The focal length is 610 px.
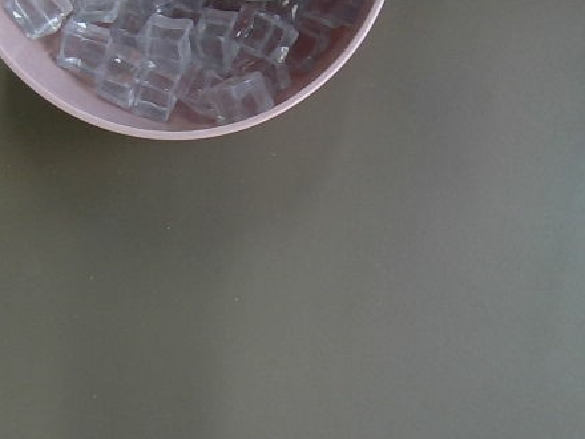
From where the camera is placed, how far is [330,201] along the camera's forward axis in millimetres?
366

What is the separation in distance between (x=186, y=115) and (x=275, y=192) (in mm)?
75

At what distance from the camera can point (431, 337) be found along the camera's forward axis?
1.201 ft

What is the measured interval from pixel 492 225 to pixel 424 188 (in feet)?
0.15

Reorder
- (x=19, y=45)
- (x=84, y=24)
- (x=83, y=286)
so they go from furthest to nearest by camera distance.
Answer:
(x=83, y=286) > (x=84, y=24) > (x=19, y=45)

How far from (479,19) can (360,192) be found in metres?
0.12

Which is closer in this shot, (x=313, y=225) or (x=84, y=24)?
(x=84, y=24)

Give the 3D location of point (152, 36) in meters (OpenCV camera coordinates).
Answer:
(-0.072, -0.094, 0.311)

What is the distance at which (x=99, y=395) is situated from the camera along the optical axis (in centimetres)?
35.7

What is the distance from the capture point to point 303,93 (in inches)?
10.68

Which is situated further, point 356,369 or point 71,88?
point 356,369

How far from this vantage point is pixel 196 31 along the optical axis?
0.31m

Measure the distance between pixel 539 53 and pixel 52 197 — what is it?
0.986ft

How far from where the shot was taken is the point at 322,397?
0.36 metres

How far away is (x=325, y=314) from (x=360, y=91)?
0.13 metres

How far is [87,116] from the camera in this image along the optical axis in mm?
268

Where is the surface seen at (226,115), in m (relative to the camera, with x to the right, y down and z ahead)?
(-0.033, -0.052, 0.306)

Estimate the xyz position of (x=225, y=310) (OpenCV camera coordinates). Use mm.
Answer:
(-40, 54, 362)

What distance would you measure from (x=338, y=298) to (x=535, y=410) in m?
0.13

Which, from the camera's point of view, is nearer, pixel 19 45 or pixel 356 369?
pixel 19 45

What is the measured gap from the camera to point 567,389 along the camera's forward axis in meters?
0.37

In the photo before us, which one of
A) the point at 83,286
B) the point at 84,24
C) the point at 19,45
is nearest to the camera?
the point at 19,45

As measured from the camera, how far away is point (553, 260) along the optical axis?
0.37 m
